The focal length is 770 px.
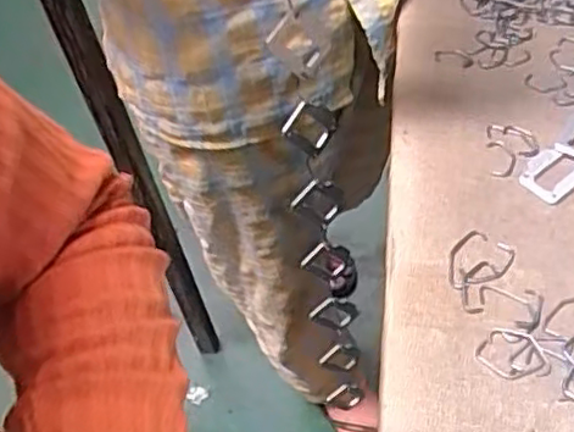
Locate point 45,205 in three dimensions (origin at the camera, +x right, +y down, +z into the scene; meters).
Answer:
(-0.092, -0.004, 0.313)

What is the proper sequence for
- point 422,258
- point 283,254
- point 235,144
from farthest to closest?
point 283,254
point 235,144
point 422,258

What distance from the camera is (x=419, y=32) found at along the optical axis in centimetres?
63.5

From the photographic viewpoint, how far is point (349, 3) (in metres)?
0.640

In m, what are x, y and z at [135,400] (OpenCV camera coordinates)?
(-0.053, 0.067, 0.282)

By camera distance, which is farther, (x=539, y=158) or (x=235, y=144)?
(x=235, y=144)

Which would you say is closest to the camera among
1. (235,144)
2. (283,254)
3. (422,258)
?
(422,258)

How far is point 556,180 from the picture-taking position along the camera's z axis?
0.515 meters

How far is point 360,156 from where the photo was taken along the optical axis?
95.4 centimetres

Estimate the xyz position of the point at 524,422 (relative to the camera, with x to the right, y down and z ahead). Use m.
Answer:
(0.132, 0.115, 0.410)

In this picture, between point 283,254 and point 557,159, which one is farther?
point 283,254

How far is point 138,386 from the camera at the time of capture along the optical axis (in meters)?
0.286

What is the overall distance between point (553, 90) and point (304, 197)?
0.216 m

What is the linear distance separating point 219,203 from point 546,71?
354 mm

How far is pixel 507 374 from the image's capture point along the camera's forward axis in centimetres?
43.0

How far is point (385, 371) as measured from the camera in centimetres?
44.0

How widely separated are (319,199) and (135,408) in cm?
37.9

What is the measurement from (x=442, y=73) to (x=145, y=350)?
0.392 metres

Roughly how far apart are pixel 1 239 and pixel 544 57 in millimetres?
454

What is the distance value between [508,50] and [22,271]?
436 mm

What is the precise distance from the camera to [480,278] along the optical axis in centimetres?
47.1

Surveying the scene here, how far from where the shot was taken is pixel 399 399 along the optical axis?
0.426m
